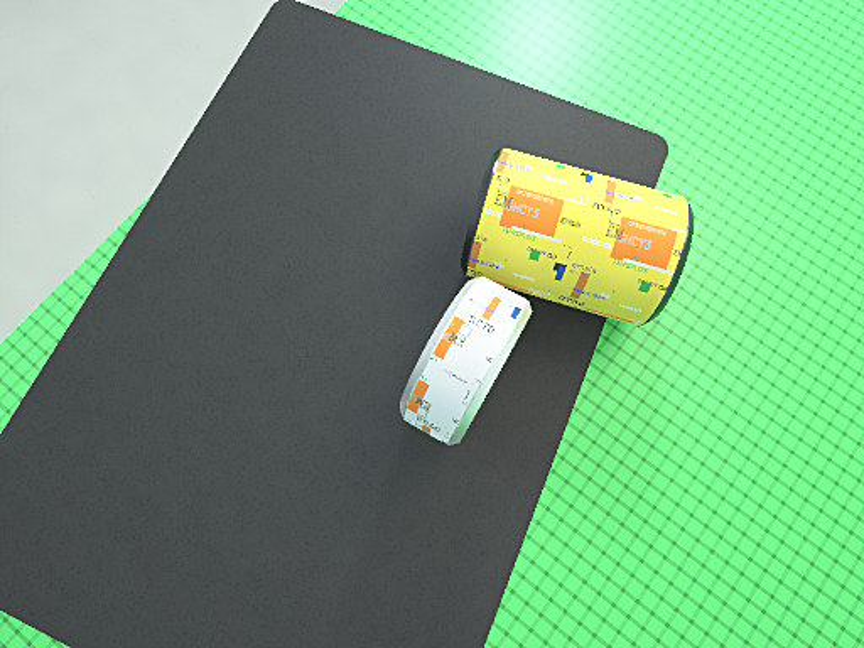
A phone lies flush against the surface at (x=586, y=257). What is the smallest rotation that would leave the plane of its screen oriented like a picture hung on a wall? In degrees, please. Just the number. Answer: 52
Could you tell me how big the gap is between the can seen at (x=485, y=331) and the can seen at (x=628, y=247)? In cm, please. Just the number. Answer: 0.6
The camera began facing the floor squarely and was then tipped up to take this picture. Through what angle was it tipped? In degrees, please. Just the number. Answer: 16
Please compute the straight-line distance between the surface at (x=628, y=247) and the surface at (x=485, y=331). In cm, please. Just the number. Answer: 8.9
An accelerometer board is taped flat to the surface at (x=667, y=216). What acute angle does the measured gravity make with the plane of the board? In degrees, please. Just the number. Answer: 78
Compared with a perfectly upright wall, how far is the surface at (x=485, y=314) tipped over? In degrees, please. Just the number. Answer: 69
